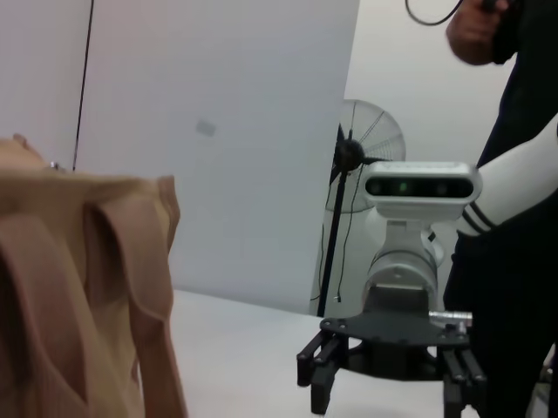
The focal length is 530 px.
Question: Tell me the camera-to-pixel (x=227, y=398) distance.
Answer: 50.3 cm

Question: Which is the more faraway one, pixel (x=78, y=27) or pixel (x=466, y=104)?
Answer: pixel (x=466, y=104)

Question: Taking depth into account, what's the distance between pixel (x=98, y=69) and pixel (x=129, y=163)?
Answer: 14.9 cm

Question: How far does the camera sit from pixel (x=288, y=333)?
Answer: 70.8 cm

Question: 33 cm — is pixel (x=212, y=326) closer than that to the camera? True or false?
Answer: false

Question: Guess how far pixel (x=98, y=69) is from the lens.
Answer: 82.1 cm

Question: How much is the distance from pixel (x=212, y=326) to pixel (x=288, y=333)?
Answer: 10.1 cm

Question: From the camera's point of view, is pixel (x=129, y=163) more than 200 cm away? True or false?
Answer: false

